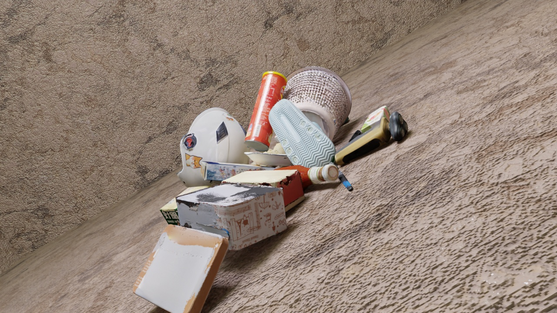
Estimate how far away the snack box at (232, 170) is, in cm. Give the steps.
Edges: (200, 163), (274, 168)
Actual span parallel to the image plane ≈ 19.6 cm
Span in the image = √((274 − 200)² + (168 − 163)²) = 74 px
Focal length ≈ 400 px
Depth = focal length × actual span / span in the image = 400 × 19.6 / 74 = 105.9 cm
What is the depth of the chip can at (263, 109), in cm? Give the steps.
Edges: (276, 71), (255, 150)
Actual span parallel to the image plane ≈ 22.1 cm
Span in the image = √((276 − 255)² + (150 − 71)²) = 82 px
Depth = focal length × actual span / span in the image = 400 × 22.1 / 82 = 107.8 cm
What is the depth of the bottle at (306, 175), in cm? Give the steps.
Edges: (274, 169), (336, 166)
Actual span parallel to the image plane ≈ 13.3 cm
Span in the image = √((336 − 274)² + (169 − 166)²) = 62 px
Depth = focal length × actual span / span in the image = 400 × 13.3 / 62 = 85.8 cm
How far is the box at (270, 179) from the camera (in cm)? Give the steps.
Edges: (222, 182), (301, 182)
Actual span parallel to the image plane ≈ 16.5 cm
Span in the image = 301 − 222 = 79 px
Depth = focal length × actual span / span in the image = 400 × 16.5 / 79 = 83.5 cm
